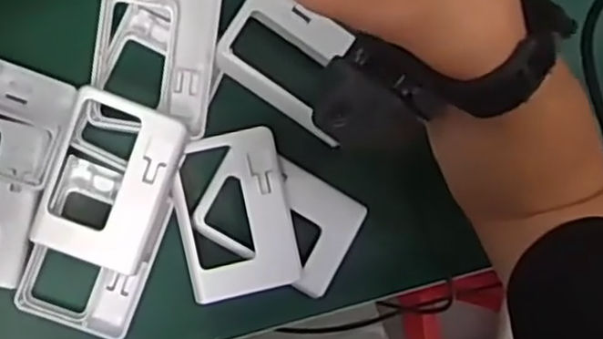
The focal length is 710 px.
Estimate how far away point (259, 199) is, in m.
0.407
